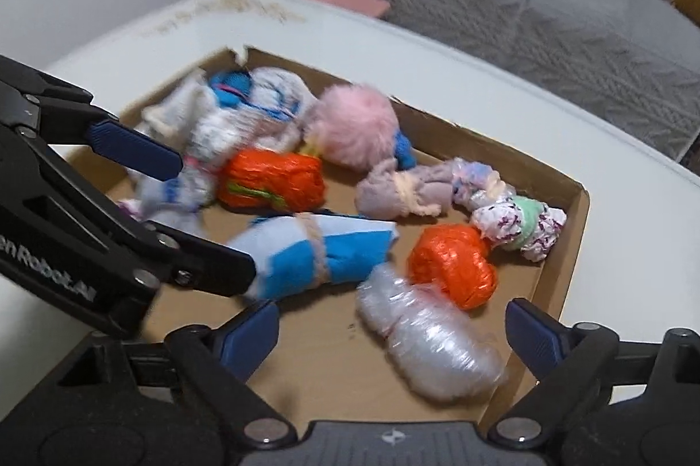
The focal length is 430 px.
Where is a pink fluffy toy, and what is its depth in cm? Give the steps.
Pixel: (352, 127)
Edges: (306, 128), (398, 128)
Span in the image = 398 − 306 = 92 px
Actual span ≈ 6.3 cm
Depth = focal length × actual span / span in the image = 430 × 6.3 / 92 = 29.4 cm
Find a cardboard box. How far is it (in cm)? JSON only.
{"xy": [329, 368], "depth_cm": 21.2}
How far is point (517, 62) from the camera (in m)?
1.068
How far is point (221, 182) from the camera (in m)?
0.265
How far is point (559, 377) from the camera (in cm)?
7.3
